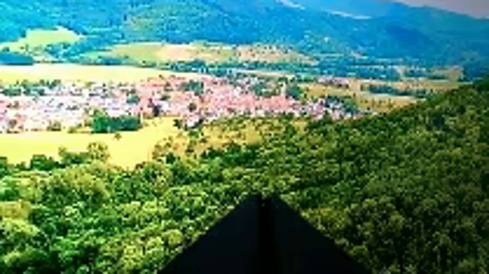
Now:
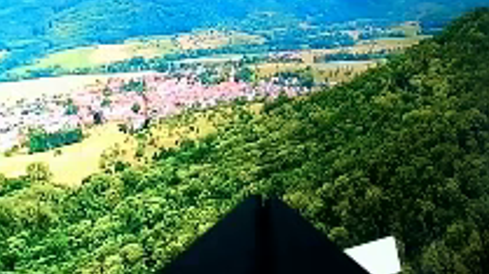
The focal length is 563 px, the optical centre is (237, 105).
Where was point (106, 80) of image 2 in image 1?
[168, 77]
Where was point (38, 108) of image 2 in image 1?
[104, 93]
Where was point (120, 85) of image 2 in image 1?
[180, 83]
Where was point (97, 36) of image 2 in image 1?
[165, 34]
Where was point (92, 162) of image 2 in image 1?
[146, 150]
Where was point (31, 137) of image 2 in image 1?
[95, 118]
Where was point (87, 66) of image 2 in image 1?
[153, 61]
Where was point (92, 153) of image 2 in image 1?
[147, 142]
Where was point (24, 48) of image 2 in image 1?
[99, 34]
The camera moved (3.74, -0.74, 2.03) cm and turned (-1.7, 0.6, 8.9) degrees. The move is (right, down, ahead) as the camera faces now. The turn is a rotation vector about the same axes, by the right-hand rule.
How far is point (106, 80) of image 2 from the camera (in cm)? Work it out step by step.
Match in image 1: (168, 77)
Lens distortion: small
Corrected for the turn = (168, 77) rotated by (1.7, -0.6, -8.9) degrees = (157, 72)
Parallax in x = 157 - 106 = 51 px
Pixels from centre = 157 - 237 = -80 px
Depth = (focal length × move right - pixels from centre × move ahead) / parallax = (563 × 3.74 - (-80) × 2.03) / 51 = (2105.62 - (-162.4)) / 51 = 2268.02 / 51 = 44.5 cm
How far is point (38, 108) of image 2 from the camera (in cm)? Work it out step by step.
Match in image 1: (104, 93)
Lens distortion: small
Corrected for the turn = (104, 93) rotated by (1.7, -0.6, -8.9) degrees = (96, 98)
Parallax in x = 96 - 38 = 58 px
Pixels from centre = 96 - 237 = -141 px
Depth = (focal length × move right - pixels from centre × move ahead) / parallax = (563 × 3.74 - (-141) × 2.03) / 58 = (2105.62 - (-286.23)) / 58 = 2391.85 / 58 = 41.2 cm
